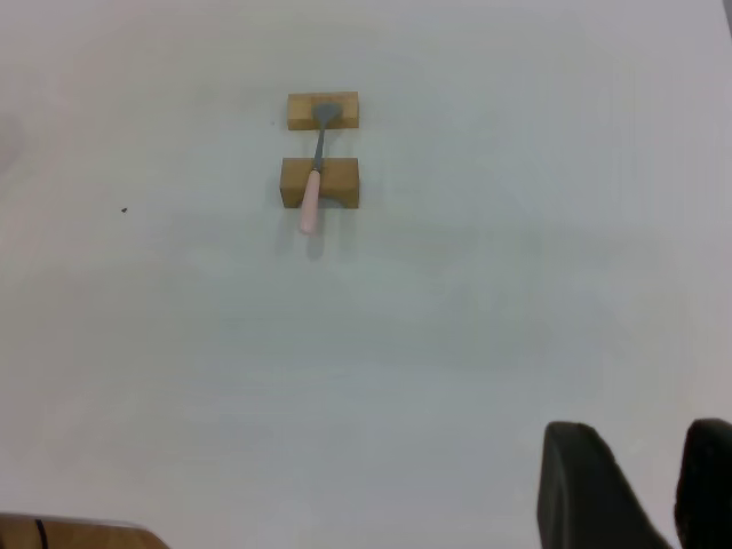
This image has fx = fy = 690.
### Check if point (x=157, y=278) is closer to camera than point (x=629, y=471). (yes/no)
No.

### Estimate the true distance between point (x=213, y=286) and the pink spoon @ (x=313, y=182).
Roughly 0.111 metres.

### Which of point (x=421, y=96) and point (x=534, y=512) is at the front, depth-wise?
Point (x=534, y=512).

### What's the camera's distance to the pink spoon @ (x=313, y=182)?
Roughly 0.537 metres.

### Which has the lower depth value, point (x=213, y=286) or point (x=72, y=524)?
Point (x=72, y=524).

